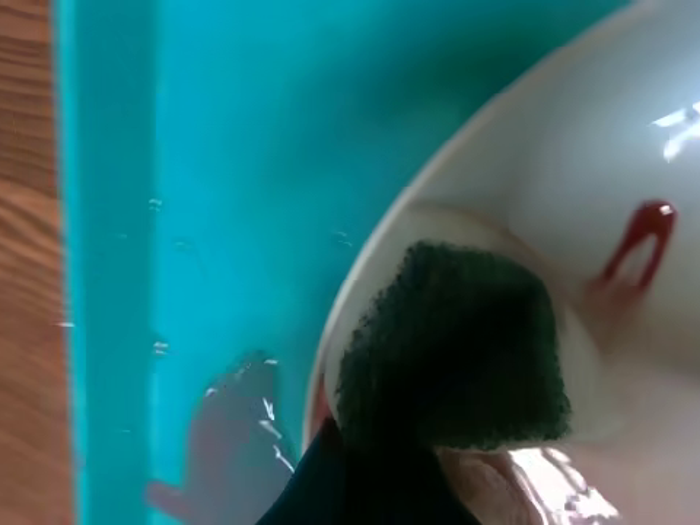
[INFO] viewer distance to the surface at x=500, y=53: 3.4 inches
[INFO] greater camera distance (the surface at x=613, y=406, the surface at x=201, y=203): the surface at x=201, y=203
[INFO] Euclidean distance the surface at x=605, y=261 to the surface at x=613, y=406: 1.2 inches
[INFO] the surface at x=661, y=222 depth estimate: 3.3 inches
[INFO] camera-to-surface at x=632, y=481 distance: 3.8 inches
